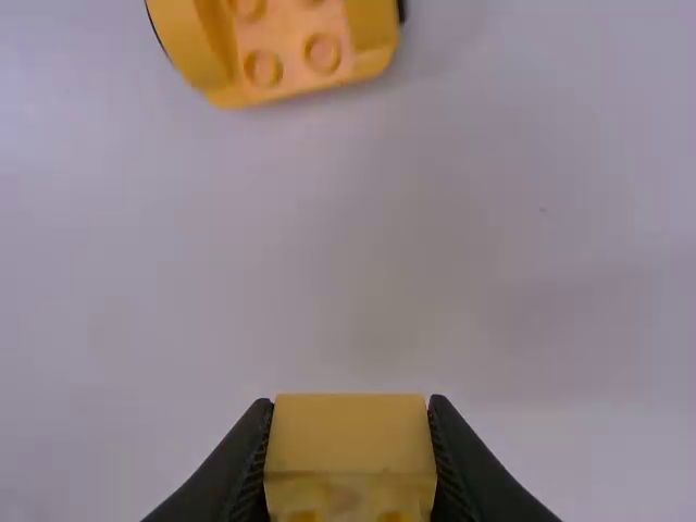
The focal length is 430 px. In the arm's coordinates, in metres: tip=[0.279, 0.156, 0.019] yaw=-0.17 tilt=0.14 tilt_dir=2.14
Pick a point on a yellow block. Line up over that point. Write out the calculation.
Yellow block: pixel (348, 440)
Where the gripper would land: (352, 422)
Error right in the image ≈ 0.000 m
Error up in the image ≈ 0.006 m, after correcting for the viewing angle (in raw pixels, the point is below the landing spot)
Image right, in the arm's axes = (cos(yaw), sin(yaw)) = (cos(-0.17), sin(-0.17)) = (0.986, -0.169)
Image up, in the arm's axes = (-sin(yaw), cos(yaw)) = (0.169, 0.986)
Move = error right × image right + error up × image up = 0.000 × (0.986, -0.169) + 0.006 × (0.169, 0.986) = (0.001, 0.006) m
New position = tip + move = (0.279, 0.156) + (0.001, 0.006) = (0.280, 0.162) m
Distance to move = √(0.001² + 0.006²) = 0.006 m
Already lined up (within 0.02 m)? 0.006 < 0.02, so yes
